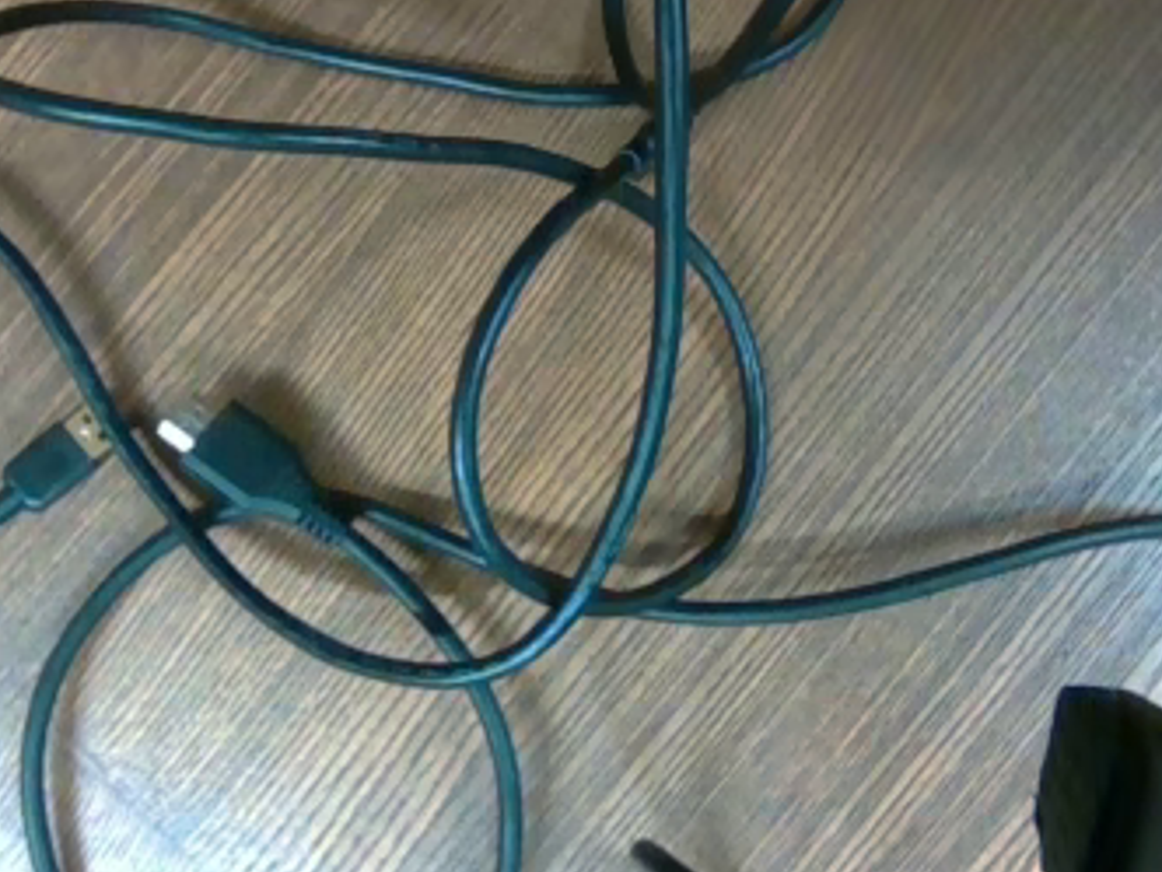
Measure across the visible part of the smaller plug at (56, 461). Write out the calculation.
Physical size: about 2.6 cm
Opposite edges: (14, 496), (99, 428)
Size in the image = sqrt((99 - 14)^2 + (496 - 428)^2) = 109 px
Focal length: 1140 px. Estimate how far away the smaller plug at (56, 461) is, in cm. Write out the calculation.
Depth = focal length * physical size / size in the image = 1140 * 2.6 / 109 = 27.2 cm
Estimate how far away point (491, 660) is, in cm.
26.0
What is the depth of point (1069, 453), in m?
0.28
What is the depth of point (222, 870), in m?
0.28
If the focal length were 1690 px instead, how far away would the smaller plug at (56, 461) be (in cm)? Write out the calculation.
Depth = focal length * physical size / size in the image = 1690 * 2.6 / 109 = 40.3 cm
